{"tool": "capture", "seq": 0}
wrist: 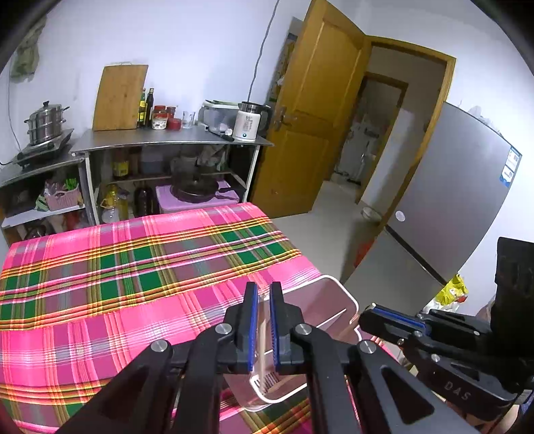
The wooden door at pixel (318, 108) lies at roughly 1447 millimeters from the camera.
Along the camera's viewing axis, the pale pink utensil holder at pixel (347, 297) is 231 millimeters out.
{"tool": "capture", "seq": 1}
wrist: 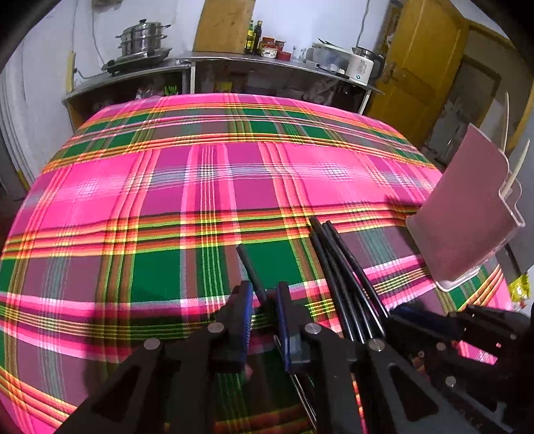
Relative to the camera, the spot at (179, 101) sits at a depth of 325 millimeters.
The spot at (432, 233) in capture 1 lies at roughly 168 millimeters from the camera.
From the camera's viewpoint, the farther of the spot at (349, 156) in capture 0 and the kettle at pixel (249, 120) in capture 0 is the spot at (349, 156) in capture 0.
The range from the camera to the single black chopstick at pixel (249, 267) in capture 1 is 135 millimeters.
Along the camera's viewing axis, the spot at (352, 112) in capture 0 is 2841 millimeters out.
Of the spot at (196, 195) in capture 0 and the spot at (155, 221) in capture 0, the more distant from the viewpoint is the spot at (196, 195) in capture 0.
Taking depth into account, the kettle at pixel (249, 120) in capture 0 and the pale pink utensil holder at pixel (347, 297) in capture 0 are 1130 millimeters apart.
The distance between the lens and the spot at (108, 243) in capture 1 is 124 millimeters.
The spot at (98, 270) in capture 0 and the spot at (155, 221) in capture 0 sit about 192 millimeters from each other.
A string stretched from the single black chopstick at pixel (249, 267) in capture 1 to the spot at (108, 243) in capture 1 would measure 111 millimeters.
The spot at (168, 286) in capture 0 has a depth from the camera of 320 millimeters.
